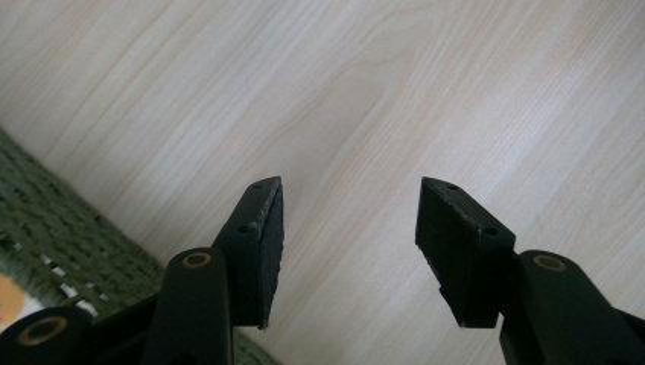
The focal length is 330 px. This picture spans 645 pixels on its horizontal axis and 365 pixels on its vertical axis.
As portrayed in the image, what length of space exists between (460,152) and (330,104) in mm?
86

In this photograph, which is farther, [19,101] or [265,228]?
[19,101]

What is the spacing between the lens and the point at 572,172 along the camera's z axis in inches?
8.14

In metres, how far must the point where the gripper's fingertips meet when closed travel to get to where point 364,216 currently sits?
0.092

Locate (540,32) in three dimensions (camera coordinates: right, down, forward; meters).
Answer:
(0.137, -0.094, 0.205)

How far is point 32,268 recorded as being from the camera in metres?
0.133

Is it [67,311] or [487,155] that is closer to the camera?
[67,311]

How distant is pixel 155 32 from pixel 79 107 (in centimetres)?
6.5

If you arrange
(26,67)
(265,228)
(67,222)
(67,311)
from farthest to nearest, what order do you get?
(26,67), (67,222), (265,228), (67,311)

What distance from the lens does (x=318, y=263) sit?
0.203 meters

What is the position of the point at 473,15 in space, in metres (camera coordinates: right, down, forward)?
(0.094, -0.104, 0.204)

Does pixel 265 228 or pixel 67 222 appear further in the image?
pixel 67 222

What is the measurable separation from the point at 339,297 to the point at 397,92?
0.432 ft

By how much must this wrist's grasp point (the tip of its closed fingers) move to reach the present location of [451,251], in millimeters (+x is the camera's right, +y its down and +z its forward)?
(23, 10, -31)

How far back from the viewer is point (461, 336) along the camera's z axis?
8.10 inches

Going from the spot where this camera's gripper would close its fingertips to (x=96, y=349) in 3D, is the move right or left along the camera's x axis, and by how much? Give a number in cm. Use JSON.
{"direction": "left", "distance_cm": 4.8}

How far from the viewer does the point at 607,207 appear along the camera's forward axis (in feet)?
0.679

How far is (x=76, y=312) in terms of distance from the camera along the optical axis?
0.055 m

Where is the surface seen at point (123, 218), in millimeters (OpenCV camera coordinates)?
(-121, 22, 200)

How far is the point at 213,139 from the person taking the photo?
201 millimetres

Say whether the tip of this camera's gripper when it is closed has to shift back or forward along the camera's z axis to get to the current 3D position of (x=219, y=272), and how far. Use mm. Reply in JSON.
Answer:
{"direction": "back", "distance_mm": 49}

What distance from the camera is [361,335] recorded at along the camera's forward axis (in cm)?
20.4

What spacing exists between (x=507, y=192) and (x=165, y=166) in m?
0.212

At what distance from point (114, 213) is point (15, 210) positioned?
0.168 ft

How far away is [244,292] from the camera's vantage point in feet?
0.243

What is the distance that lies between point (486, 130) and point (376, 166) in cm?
7.2

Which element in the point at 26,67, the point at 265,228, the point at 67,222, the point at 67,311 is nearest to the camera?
the point at 67,311
